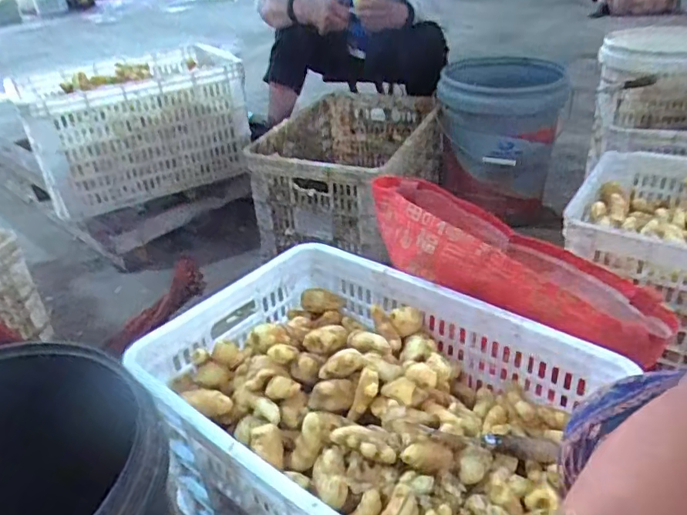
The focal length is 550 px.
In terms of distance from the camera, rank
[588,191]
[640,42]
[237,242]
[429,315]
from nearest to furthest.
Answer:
[429,315]
[588,191]
[237,242]
[640,42]

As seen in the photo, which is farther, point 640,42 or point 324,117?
point 640,42

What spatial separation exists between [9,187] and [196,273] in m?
0.894

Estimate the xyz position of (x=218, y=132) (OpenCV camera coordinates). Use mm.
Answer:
(-303, -304, 1338)

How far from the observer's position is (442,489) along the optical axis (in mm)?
603

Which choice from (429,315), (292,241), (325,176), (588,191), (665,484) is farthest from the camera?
(292,241)

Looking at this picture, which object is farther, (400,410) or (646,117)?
(646,117)

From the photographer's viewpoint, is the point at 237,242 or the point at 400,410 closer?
the point at 400,410

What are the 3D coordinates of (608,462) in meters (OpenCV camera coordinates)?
(0.138, 0.107, 0.286)

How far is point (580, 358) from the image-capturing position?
25.54 inches

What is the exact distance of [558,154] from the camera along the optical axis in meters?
1.637

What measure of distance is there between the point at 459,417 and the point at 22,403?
0.497 metres

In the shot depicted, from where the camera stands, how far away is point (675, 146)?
121.2cm

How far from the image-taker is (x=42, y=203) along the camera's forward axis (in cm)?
155.2

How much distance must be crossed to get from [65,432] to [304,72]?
1.288 meters

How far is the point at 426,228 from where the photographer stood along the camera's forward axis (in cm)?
76.4

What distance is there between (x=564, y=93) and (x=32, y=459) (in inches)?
58.81

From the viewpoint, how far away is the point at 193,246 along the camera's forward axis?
4.776 feet

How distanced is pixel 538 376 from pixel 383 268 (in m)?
0.254

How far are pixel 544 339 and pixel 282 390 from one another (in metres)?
0.324

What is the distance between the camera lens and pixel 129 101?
1.194 m

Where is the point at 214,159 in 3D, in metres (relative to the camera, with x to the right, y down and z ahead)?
(-0.320, -0.242, 1.370)

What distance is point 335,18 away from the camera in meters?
1.301
